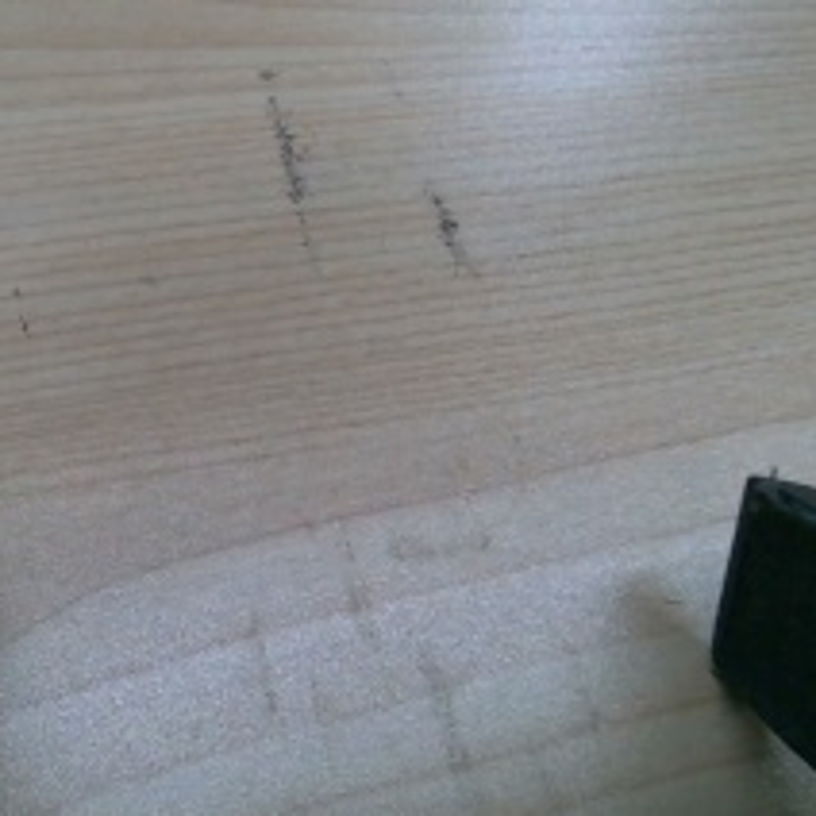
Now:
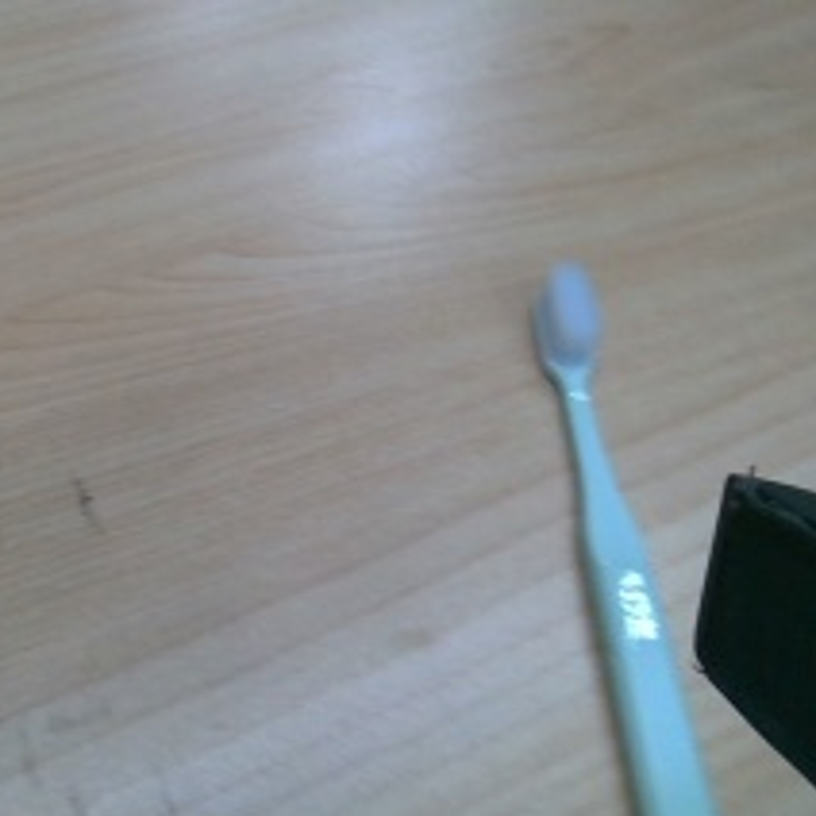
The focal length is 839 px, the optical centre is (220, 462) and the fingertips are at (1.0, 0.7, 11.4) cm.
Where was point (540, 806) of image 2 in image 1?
out of view
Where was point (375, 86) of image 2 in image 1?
out of view
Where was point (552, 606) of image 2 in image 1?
out of view
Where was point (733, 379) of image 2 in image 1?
out of view
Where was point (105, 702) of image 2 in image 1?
[483, 529]
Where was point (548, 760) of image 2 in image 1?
out of view
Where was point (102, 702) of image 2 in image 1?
[477, 528]
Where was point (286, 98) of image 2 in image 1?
out of view
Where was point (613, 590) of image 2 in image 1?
out of view
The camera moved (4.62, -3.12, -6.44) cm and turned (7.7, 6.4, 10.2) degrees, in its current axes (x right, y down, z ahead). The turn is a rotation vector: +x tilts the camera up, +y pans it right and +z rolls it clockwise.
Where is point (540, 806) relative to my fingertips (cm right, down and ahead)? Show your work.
In image 1: out of view, so can't triangulate
Depth by eye ≈ 15.6 cm
Right of the camera = (x − centre x) × depth ÷ focal length = (540 − 220) × 15.6 ÷ 839 = 5.9 cm
Down from the camera = (y − centre y) × depth ÷ focal length = (806 − 462) × 15.6 ÷ 839 = 6.4 cm
Offset = (right, down, depth) − fingertips = (5.9, 6.4, 15.6) − (1.0, 0.7, 11.4) = (4.9, 5.7, 4.2) cm
Would the fingertips close on that exact spot? no
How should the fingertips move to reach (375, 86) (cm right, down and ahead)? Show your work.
In image 1: out of view, so can't triangulate
Depth by eye ≈ 28.7 cm
Right of the camera = (x − centre x) × depth ÷ focal length = (375 − 220) × 28.7 ÷ 839 = 5.3 cm
Down from the camera = (y − centre y) × depth ÷ focal length = (86 − 462) × 28.7 ÷ 839 = -12.9 cm
Offset = (right, down, depth) − fingertips = (5.3, -12.9, 28.7) − (1.0, 0.7, 11.4) = (4.3, -13.6, 17.3) cm
Would the fingertips close on that exact spot? no
